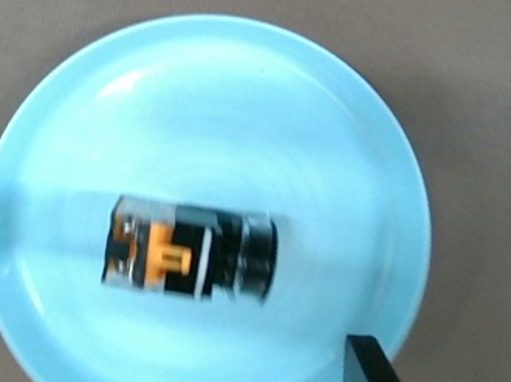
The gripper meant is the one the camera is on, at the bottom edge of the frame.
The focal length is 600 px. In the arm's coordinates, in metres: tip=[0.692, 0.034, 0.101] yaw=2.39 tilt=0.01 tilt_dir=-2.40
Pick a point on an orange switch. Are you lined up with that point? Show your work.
Orange switch: at (192, 251)
Going straight down, the gripper lands at: (178, 287)
Error right in the picture ≈ 0.006 m
Error up in the picture ≈ 0.015 m
Picture right, in the arm's axes = (cos(yaw), sin(yaw)) = (cos(2.39), sin(2.39)) = (-0.731, 0.683)
Picture up, in the arm's axes = (-sin(yaw), cos(yaw)) = (-0.683, -0.731)
Move = error right × picture right + error up × picture up = 0.006 × (-0.731, 0.683) + 0.015 × (-0.683, -0.731) = (-0.015, -0.007) m
Target = tip + move = (0.692, 0.034) + (-0.015, -0.007) = (0.677, 0.027) m
Distance to move = √((-0.015)² + (-0.007)²) = 0.017 m
Lined up (within 0.02 m)? 0.017 < 0.02, so yes
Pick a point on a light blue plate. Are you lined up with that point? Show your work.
Light blue plate: at (216, 95)
Going straight down, the gripper lands at: (178, 287)
Error right in the picture ≈ 0.017 m
Error up in the picture ≈ 0.074 m
Picture right, in the arm's axes = (cos(yaw), sin(yaw)) = (cos(2.39), sin(2.39)) = (-0.731, 0.683)
Picture up, in the arm's axes = (-sin(yaw), cos(yaw)) = (-0.683, -0.731)
Move = error right × picture right + error up × picture up = 0.017 × (-0.731, 0.683) + 0.074 × (-0.683, -0.731) = (-0.063, -0.042) m
Target = tip + move = (0.692, 0.034) + (-0.063, -0.042) = (0.629, -0.008) m
Distance to move = √((-0.063)² + (-0.042)²) = 0.076 m
Lined up (within 0.02 m)? 0.076 ≥ 0.02, so no
